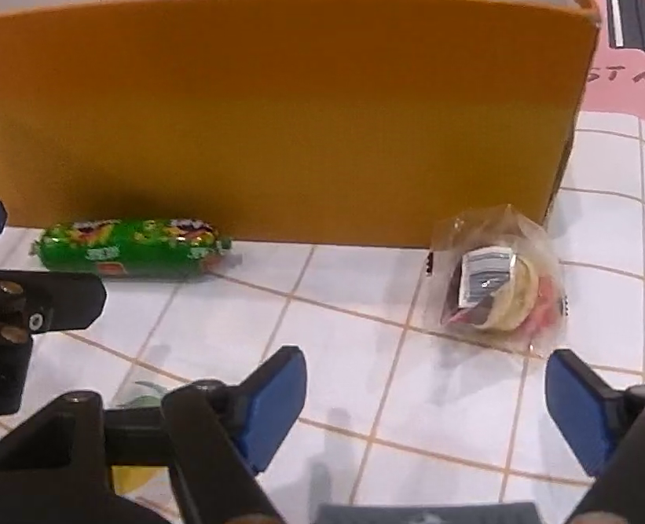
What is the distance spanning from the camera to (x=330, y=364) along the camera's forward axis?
218 millimetres

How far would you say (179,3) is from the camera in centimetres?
17.0

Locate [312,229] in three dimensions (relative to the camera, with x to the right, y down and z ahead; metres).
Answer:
(-0.004, -0.014, 0.246)

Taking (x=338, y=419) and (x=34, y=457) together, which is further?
(x=338, y=419)

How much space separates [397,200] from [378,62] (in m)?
0.06

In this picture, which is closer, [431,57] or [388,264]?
[431,57]

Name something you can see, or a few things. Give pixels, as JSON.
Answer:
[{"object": "clear-wrapped snack", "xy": [496, 284]}]

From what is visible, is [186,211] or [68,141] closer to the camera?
[68,141]

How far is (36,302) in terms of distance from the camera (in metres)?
0.15

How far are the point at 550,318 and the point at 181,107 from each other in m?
0.16

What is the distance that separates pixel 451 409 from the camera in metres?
0.20

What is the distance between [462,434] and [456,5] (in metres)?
0.14

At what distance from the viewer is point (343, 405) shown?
0.21m

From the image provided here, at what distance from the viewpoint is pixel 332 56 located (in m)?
0.18

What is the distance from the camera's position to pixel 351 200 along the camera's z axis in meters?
0.23

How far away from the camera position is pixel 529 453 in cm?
18.8

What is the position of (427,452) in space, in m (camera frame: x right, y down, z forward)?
(0.034, 0.066, 0.193)
